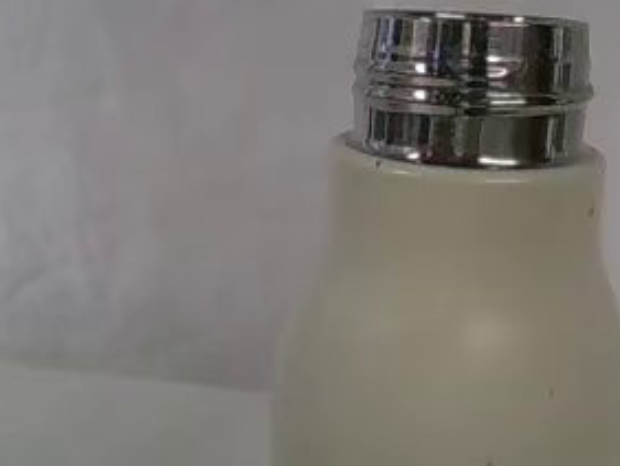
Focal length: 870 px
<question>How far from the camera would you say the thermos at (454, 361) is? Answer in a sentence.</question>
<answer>The thermos at (454, 361) sits 13.1 centimeters from the camera.</answer>
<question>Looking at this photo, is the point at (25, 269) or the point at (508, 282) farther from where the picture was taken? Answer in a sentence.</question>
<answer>Comparing how far the point at (25, 269) and the point at (508, 282) are from the camera, the farther is the point at (25, 269).</answer>
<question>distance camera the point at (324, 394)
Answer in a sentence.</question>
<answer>Along the camera's viewing axis, the point at (324, 394) is 14.2 centimeters out.</answer>
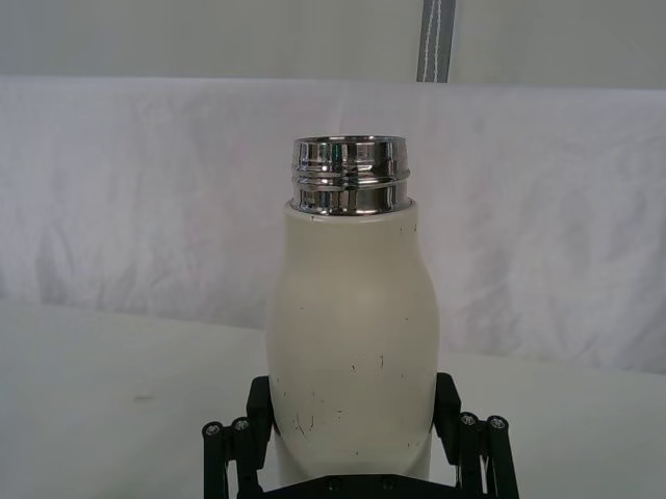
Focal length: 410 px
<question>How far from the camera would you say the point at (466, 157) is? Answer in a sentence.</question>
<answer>The point at (466, 157) sits 48.6 centimeters from the camera.</answer>
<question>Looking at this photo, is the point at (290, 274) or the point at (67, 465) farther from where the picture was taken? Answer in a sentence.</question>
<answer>Comparing how far the point at (290, 274) and the point at (67, 465) are from the camera, the farther is the point at (67, 465).</answer>
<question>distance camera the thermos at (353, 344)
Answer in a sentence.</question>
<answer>Along the camera's viewing axis, the thermos at (353, 344) is 13.4 centimeters out.</answer>
